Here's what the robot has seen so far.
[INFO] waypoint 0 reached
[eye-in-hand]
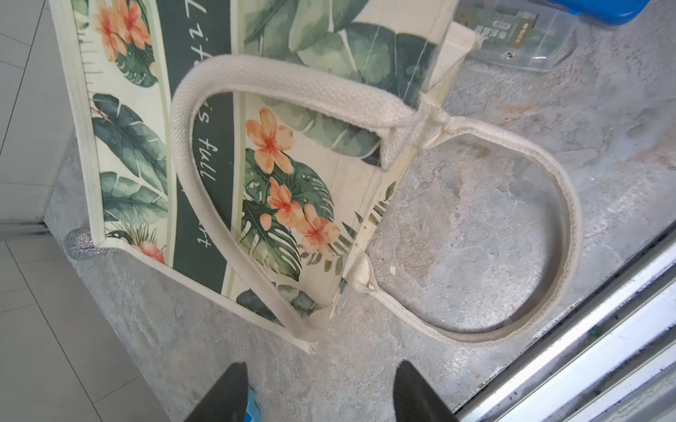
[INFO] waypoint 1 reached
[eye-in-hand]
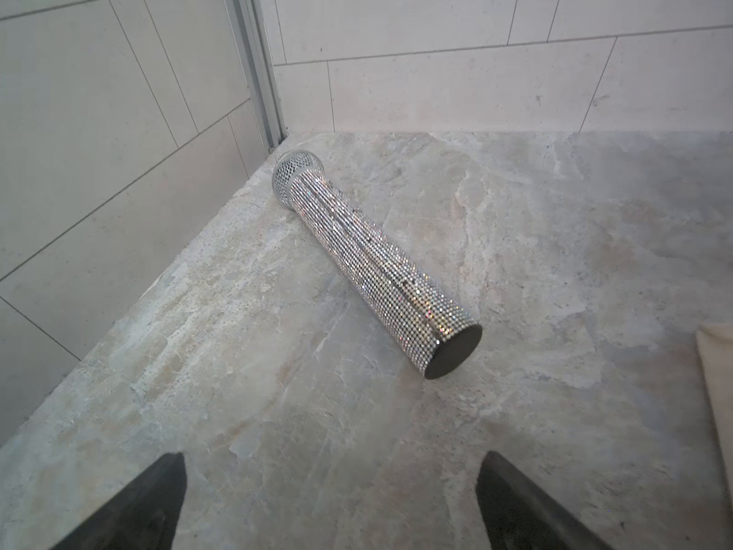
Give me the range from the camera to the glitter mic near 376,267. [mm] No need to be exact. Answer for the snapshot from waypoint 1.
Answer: ~188 millimetres
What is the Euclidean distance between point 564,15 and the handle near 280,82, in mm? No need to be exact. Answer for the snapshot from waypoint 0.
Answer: ~267 millimetres
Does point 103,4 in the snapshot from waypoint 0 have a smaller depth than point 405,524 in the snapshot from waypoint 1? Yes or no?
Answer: no
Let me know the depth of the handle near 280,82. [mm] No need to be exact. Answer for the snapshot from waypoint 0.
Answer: ~118 millimetres
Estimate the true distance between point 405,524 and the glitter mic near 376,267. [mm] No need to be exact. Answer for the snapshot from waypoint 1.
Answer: ~119 millimetres
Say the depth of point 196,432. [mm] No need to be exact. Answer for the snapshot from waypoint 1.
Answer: ~154 millimetres
